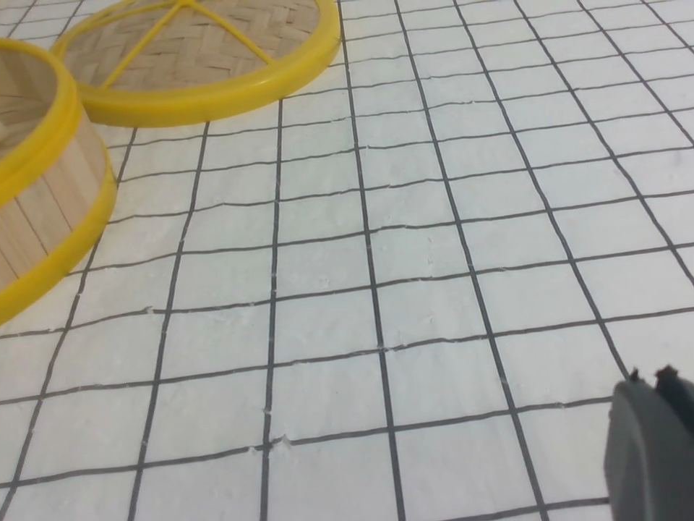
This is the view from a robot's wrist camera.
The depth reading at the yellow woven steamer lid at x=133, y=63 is 453 mm.
